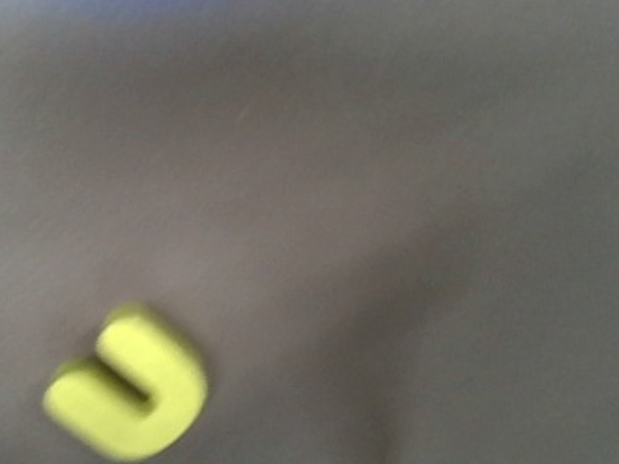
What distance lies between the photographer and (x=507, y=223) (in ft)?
0.464

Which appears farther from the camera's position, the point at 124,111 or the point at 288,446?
the point at 288,446

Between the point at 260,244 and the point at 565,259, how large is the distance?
60 mm

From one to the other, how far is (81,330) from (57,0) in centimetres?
5.7

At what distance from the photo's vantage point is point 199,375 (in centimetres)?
12.7

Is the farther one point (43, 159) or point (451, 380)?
point (451, 380)

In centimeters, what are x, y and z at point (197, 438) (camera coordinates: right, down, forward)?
(-2.2, 4.1, 13.9)

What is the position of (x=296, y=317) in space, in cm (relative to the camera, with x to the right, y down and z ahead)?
(-0.3, 1.6, 13.7)

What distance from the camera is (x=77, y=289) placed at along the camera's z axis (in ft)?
0.416

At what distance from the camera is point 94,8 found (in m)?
0.117

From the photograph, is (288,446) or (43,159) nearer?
(43,159)

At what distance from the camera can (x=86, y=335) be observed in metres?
0.129

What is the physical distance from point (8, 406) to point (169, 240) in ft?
0.145

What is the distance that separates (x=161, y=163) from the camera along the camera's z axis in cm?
12.5

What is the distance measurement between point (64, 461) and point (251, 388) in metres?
0.039

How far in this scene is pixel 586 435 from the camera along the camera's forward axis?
0.157m

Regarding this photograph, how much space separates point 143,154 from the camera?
0.124 meters

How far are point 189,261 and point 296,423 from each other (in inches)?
1.57

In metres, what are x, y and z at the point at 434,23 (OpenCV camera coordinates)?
(0.021, -0.035, 0.130)

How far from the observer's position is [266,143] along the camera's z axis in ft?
0.420
